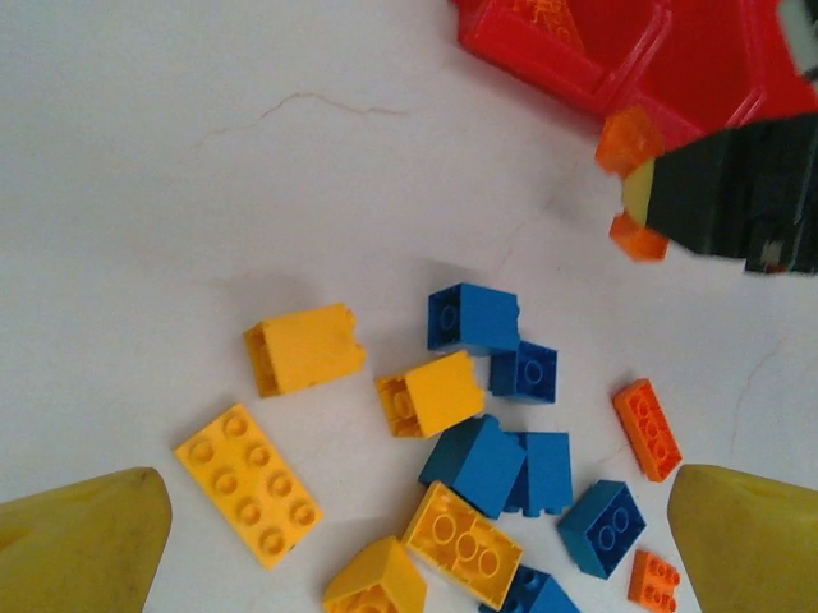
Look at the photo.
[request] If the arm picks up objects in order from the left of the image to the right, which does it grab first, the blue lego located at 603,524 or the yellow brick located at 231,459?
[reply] the yellow brick
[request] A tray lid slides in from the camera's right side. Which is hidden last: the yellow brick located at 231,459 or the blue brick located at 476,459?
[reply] the yellow brick
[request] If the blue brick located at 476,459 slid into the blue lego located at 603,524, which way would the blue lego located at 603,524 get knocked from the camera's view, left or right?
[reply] right
